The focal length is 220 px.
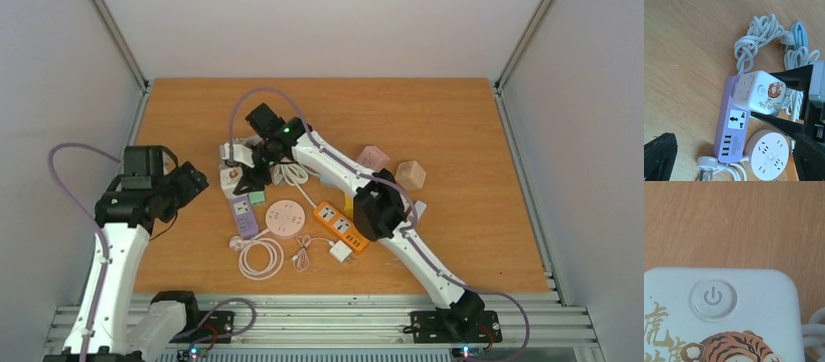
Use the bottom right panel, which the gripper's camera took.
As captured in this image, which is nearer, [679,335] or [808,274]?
[679,335]

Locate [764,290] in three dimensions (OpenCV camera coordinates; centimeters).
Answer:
(0.9, 0.6, 7.2)

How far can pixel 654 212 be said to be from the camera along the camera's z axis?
0.213m

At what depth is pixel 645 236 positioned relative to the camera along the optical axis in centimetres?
20.2

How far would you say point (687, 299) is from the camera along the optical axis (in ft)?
0.227

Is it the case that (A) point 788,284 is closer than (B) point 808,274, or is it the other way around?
(A) point 788,284

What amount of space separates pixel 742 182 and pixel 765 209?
41 millimetres

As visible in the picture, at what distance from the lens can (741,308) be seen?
69 mm

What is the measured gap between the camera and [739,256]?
0.196 metres

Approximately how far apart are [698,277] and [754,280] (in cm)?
1.8

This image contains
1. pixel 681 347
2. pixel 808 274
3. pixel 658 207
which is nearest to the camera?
pixel 681 347

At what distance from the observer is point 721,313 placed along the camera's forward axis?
0.219 feet

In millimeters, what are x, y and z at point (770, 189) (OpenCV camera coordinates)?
(35, -82, 228)

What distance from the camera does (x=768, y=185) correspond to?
0.230 m

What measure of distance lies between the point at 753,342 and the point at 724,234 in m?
0.151

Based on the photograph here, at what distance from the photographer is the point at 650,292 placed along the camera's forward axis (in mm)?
70

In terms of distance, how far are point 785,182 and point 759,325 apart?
20.1 centimetres

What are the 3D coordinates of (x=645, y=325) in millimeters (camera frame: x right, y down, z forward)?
(-27, 17, 65)

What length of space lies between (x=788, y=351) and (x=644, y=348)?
42mm

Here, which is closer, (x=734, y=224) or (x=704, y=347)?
(x=704, y=347)

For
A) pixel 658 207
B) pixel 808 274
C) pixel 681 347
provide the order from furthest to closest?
pixel 658 207 → pixel 808 274 → pixel 681 347

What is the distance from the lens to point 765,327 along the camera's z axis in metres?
0.068
